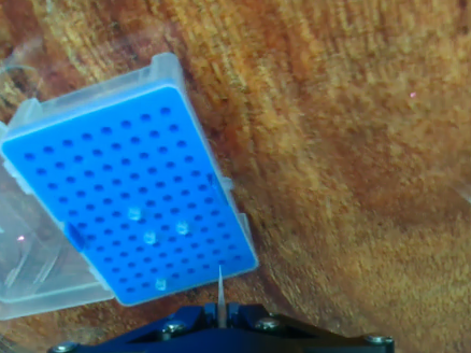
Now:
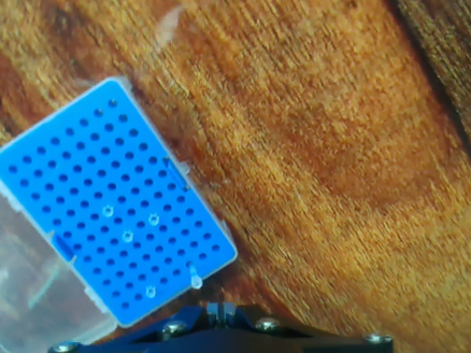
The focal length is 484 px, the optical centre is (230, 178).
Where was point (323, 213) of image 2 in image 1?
[345, 222]
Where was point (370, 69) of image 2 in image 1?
[451, 101]
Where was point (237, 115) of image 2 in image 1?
[291, 119]
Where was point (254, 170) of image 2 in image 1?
[291, 174]
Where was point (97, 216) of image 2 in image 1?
[119, 214]
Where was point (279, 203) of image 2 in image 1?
[305, 207]
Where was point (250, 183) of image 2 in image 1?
[282, 185]
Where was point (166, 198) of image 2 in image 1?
[199, 209]
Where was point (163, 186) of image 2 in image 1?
[200, 199]
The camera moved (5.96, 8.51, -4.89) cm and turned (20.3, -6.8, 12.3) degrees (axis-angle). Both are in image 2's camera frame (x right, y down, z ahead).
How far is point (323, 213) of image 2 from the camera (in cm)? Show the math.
Match in image 1: (345, 222)
Lens distortion: small
Corrected for the turn = (345, 222) rotated by (-20.3, 6.8, -12.3) degrees = (450, 376)
Parallax in y = 376 - 213 = 163 px
Pixels from centre = 376 - 178 = 198 px
Depth = (focal length · move down - pixels from centre · move ahead) / parallax = (484 · 8.51 - 198 · (-4.89)) / 163 = (4118.84 - (-968.22)) / 163 = 5087.06 / 163 = 31.2 cm
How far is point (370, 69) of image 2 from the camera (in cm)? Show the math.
Match in image 1: (451, 101)
Lens distortion: small
Corrected for the turn = (451, 101) rotated by (-20.3, 6.8, -12.3) degrees = (517, 219)
Parallax in y = 219 - 69 = 150 px
Pixels from centre = 219 - 178 = 41 px
Depth = (focal length · move down - pixels from centre · move ahead) / parallax = (484 · 8.51 - 41 · (-4.89)) / 150 = (4118.84 - (-200.49)) / 150 = 4319.33 / 150 = 28.8 cm
